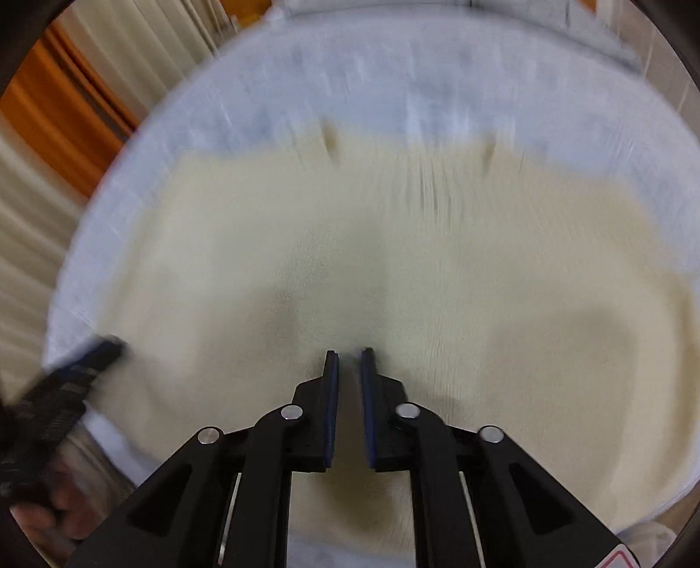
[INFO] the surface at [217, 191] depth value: 23 cm.
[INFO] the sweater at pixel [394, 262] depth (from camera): 16 cm.
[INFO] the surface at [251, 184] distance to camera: 22 cm.
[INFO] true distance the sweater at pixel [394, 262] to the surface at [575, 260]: 14 cm.
